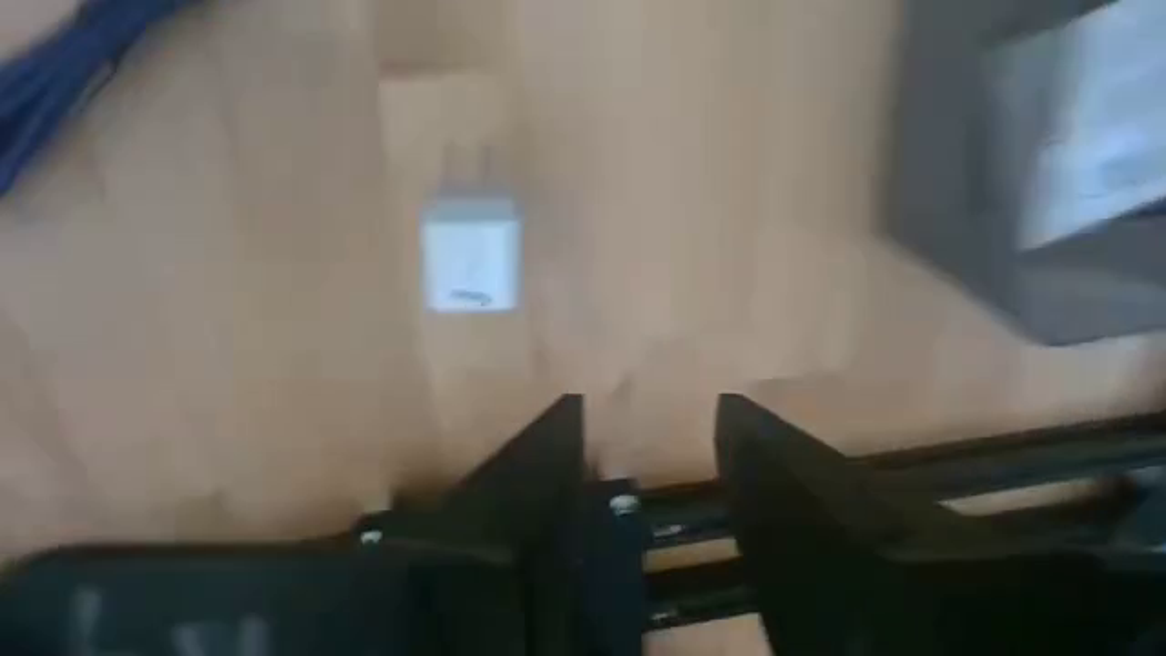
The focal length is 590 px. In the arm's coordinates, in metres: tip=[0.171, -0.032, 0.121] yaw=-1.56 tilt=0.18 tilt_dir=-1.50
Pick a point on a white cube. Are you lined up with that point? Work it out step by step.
White cube: at (474, 261)
Going straight down, the gripper lands at: (545, 251)
Gap right in the picture: about -0.029 m
Gap up in the picture: about 0.004 m
Picture right, in the arm's axes = (cos(yaw), sin(yaw)) = (cos(-1.56), sin(-1.56)) = (0.011, -1.000)
Picture up, in the arm's axes = (-sin(yaw), cos(yaw)) = (1.000, 0.011)
Move = gap right * picture right + gap up * picture up = -0.029 * (0.011, -1.000) + 0.004 * (1.000, 0.011) = (0.004, 0.029) m
Goal = tip + move = (0.171, -0.032) + (0.004, 0.029) = (0.175, -0.003) m
Distance to move = sqrt(0.004^2 + 0.029^2) = 0.029 m
Lined up (within 0.02 m)? 0.029 >= 0.02, so no
